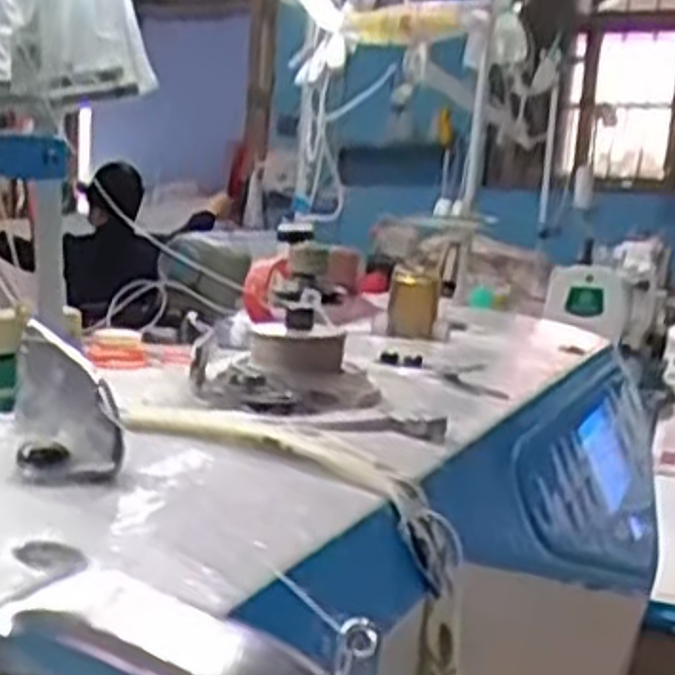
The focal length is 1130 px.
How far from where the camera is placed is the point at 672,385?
1.828m

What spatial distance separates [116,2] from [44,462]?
0.539 m

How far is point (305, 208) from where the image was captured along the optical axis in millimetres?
2171

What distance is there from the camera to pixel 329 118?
211.9 cm

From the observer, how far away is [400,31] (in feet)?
6.069

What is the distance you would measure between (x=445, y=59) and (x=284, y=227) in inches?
15.84

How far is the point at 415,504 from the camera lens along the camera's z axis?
0.184m

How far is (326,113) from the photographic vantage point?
83.86 inches

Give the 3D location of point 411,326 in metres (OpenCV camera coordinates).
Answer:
(0.022, -0.003, 0.360)

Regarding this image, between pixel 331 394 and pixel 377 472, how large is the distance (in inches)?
1.76

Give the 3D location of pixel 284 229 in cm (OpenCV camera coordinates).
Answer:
(-10.2, -19.8, 214.5)

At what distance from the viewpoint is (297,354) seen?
22.9cm

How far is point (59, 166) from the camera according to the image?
0.648 m

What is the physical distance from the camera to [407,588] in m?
0.172

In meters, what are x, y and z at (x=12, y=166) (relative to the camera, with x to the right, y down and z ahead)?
(-0.175, -0.092, 0.608)
